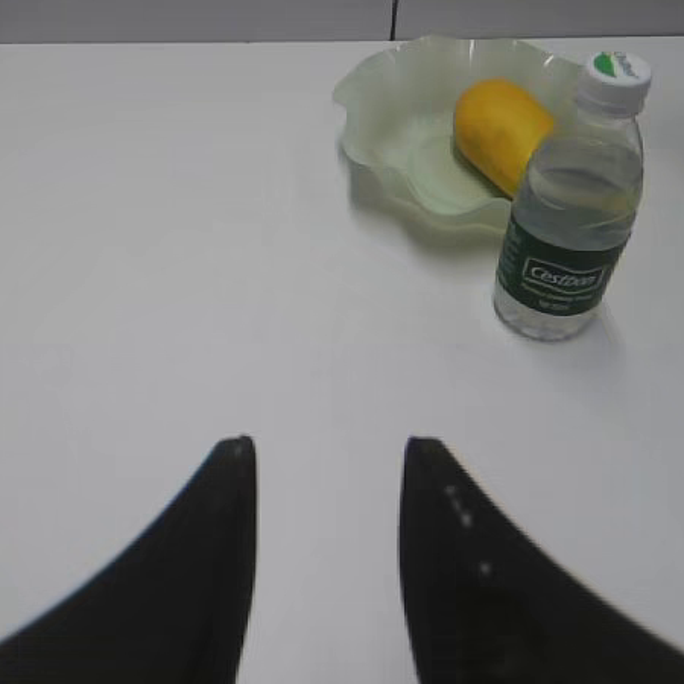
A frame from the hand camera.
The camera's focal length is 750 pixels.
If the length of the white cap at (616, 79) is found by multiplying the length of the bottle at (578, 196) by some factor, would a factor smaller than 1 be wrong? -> no
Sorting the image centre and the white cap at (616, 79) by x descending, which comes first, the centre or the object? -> the object
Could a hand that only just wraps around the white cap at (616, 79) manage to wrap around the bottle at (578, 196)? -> no
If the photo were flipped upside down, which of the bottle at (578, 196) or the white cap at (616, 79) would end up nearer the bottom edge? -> the white cap
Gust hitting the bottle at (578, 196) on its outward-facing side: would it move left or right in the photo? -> left
